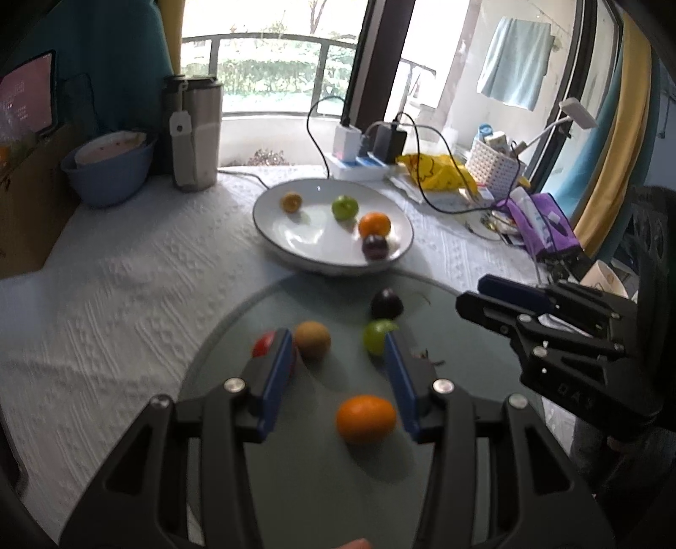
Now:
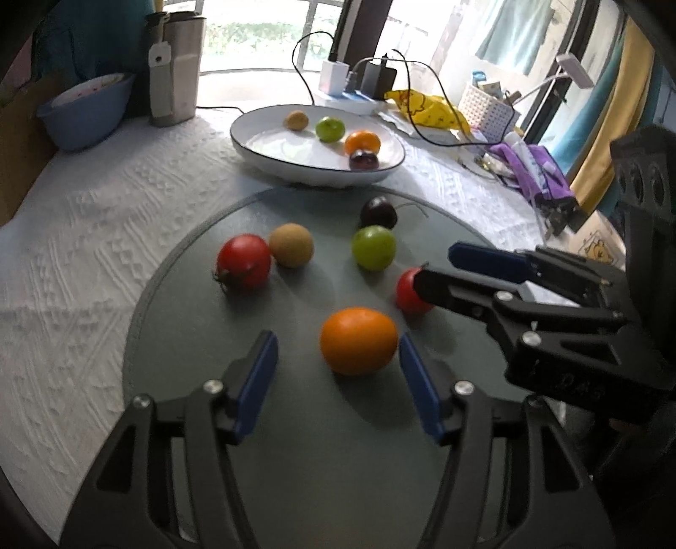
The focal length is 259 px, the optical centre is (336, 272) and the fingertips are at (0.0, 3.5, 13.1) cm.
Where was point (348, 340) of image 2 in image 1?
[358, 417]
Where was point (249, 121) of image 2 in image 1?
[270, 203]
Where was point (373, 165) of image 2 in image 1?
[383, 253]
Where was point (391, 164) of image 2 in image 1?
[399, 251]
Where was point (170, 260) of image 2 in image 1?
[208, 345]
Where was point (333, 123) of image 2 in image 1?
[348, 203]
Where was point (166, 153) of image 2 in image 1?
[192, 227]
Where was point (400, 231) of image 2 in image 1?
[406, 318]
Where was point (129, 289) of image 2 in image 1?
[173, 368]
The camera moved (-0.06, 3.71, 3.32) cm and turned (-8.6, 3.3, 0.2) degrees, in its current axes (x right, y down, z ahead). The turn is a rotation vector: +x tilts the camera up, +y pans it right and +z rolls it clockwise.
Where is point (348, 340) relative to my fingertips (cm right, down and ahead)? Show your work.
Match in image 1: (358, 417)
Lens distortion: too large to triangulate
Depth ≈ 10.7 cm
Right of the camera = (x - centre x) * depth / focal length = (348 - 336) * 10.7 / 259 = 0.5 cm
Down from the camera = (y - centre y) * depth / focal length = (340 - 272) * 10.7 / 259 = 2.8 cm
Offset = (right, down, depth) - fingertips = (0.5, 2.8, 10.7) - (0.0, 3.5, 13.1) = (0.5, -0.7, -2.4) cm
Is that point where the fingertips would close? maybe
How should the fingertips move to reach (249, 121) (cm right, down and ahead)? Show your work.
Match in image 1: (270, 203)
Lens distortion: too large to triangulate
Depth ≈ 23.3 cm
Right of the camera ≈ -9.4 cm
Down from the camera ≈ -16.2 cm
Offset = (right, down, depth) - fingertips = (-9.4, -16.2, 23.3) - (0.0, 3.5, 13.1) = (-9.4, -19.7, 10.2) cm
Is that point where the fingertips would close? no
